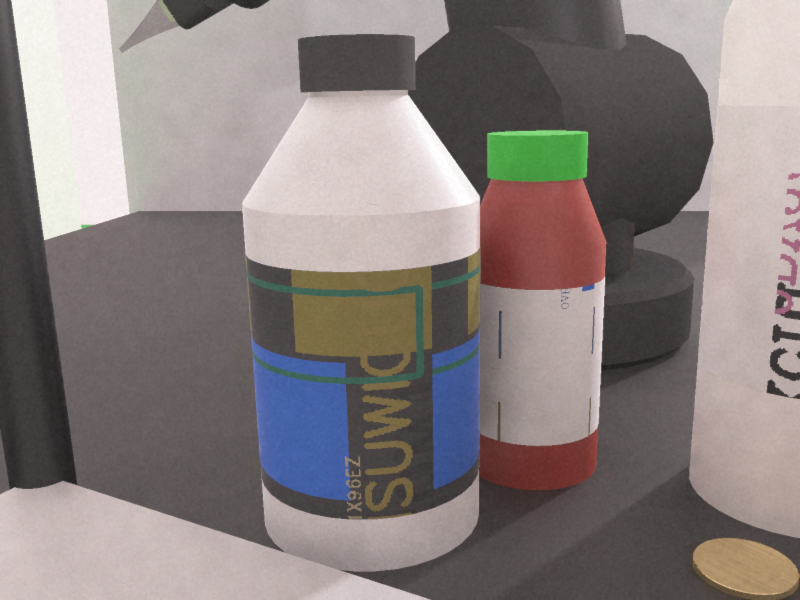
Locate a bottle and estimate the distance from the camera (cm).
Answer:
(365, 318), 18.8 cm

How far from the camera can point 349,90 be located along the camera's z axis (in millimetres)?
191

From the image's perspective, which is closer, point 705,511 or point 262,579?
point 262,579

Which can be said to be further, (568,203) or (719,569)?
(568,203)

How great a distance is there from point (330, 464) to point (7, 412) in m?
0.097

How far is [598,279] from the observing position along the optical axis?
9.31 inches

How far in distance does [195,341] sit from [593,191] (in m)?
0.210

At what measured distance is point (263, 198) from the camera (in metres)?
0.194

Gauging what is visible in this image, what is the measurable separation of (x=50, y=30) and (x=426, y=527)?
1615mm

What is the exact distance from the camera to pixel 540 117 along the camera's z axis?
1.046 feet

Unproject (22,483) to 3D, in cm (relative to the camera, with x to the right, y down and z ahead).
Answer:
(-10.9, 5.3, 22.8)

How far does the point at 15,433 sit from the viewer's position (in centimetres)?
22.4

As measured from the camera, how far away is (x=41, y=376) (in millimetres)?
223

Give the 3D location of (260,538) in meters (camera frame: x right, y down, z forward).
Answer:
(-0.039, 0.067, 0.221)

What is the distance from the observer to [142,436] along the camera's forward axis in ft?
0.953

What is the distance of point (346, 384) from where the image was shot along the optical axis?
0.630ft

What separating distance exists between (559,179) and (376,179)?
67 millimetres

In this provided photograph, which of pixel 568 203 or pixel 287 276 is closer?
pixel 287 276
